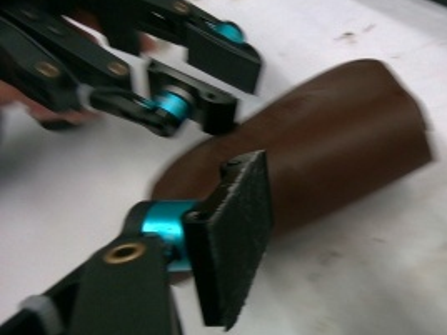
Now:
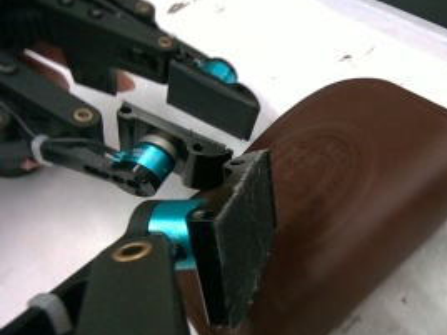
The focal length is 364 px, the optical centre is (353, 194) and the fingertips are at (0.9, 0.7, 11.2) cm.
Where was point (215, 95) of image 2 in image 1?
[225, 54]
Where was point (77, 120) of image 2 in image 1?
[113, 72]
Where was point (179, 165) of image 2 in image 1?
[195, 111]
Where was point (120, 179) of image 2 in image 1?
[149, 121]
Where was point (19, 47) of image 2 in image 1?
[61, 12]
